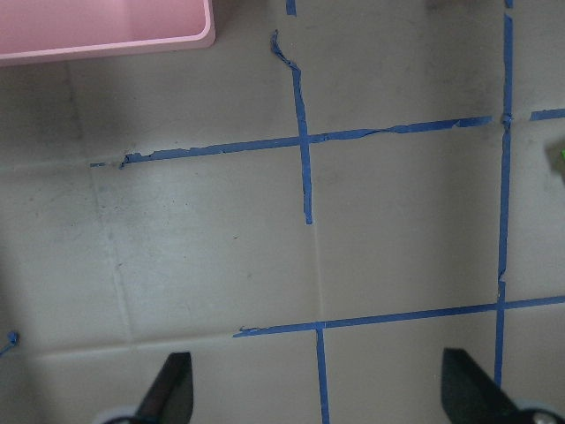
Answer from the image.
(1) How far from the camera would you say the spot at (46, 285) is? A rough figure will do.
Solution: 0.51 metres
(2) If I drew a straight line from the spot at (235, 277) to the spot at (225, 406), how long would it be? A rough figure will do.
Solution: 0.19 metres
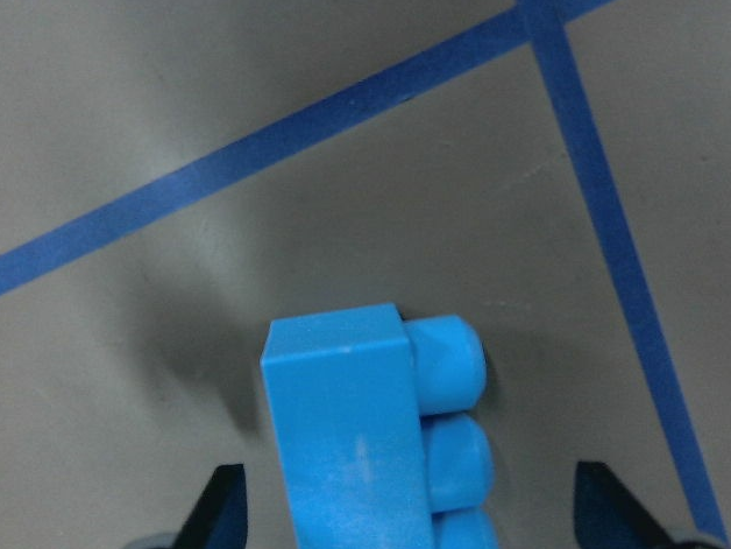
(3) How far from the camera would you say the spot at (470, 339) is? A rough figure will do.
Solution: 0.15 metres
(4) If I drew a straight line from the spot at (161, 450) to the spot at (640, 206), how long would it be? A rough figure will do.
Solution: 0.17 metres
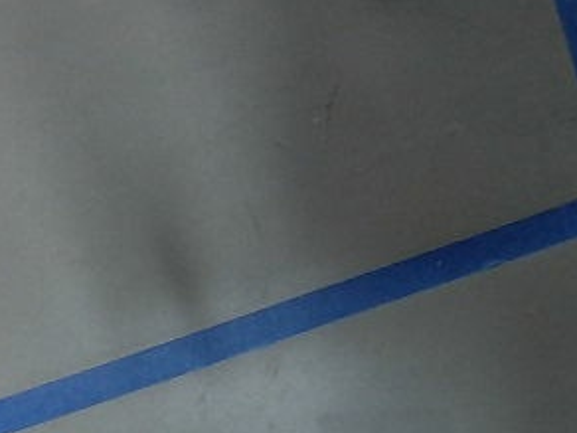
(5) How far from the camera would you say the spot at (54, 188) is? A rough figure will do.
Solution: 0.24 metres
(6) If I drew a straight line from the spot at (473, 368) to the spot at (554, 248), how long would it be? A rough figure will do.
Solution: 0.04 metres
